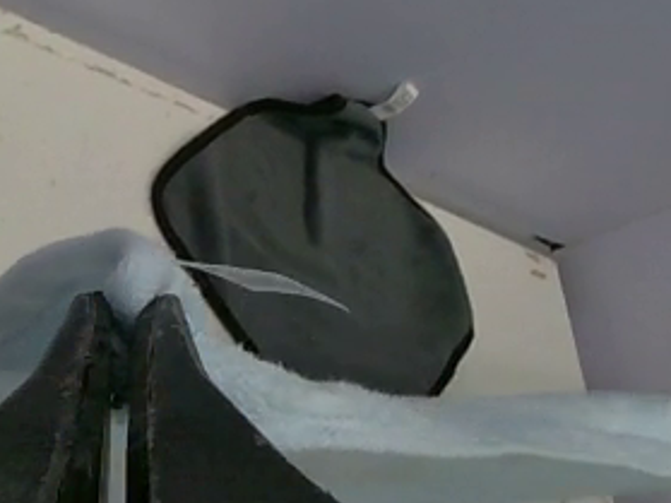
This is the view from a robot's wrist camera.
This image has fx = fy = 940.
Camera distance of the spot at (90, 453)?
Around 8.4 cm
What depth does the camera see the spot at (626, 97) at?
Around 83.0 cm
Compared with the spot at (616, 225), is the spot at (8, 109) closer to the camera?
Yes
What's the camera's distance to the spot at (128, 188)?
Around 61.2 cm
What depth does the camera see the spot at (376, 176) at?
Around 84.0 cm
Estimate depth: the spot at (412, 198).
Around 86.8 cm
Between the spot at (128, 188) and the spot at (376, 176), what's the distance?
Around 28.6 cm
